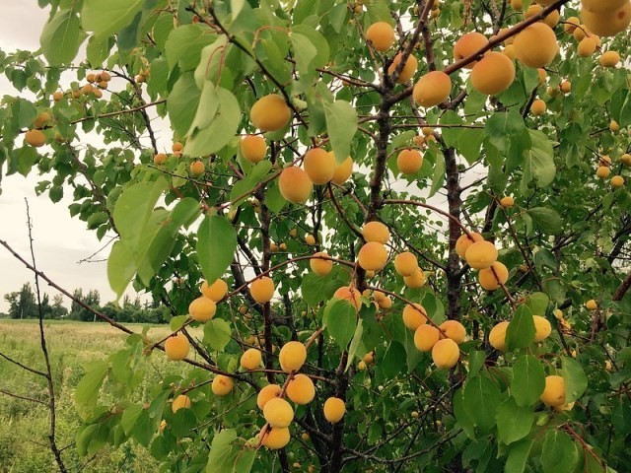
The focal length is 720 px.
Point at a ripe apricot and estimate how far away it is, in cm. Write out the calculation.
Position in the image: (493, 74)
Edge pixels: (474, 88), (510, 59)
Span in the image = √((510 - 474)² + (88 - 59)²) = 46 px
True span ≈ 4.4 cm
Depth = focal length × true span / span in the image = 720 × 4.4 / 46 = 68.9 cm
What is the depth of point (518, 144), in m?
0.831
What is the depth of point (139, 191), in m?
0.601
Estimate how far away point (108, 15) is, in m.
0.568
